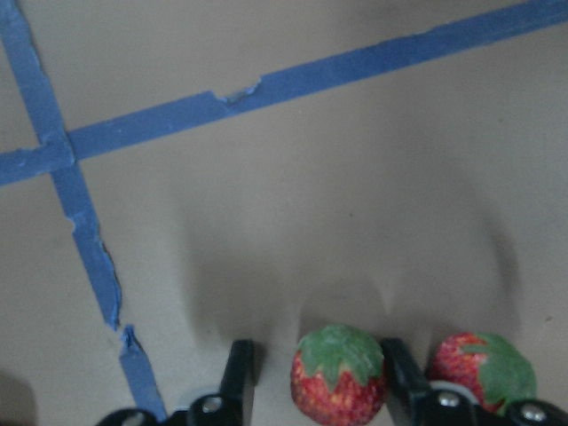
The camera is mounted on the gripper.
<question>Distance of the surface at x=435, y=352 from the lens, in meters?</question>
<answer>Around 0.155 meters.</answer>
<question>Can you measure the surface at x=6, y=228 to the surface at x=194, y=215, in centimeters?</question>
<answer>The distance is about 6.3 centimeters.</answer>
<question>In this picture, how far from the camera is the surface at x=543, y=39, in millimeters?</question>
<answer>It's about 140 millimeters away.</answer>
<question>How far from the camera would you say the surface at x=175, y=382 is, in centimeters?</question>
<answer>15.1 centimeters, roughly.</answer>
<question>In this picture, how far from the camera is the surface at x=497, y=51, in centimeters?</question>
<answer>It's about 13.9 centimeters away.</answer>
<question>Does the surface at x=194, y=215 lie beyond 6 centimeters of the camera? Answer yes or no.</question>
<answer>yes</answer>
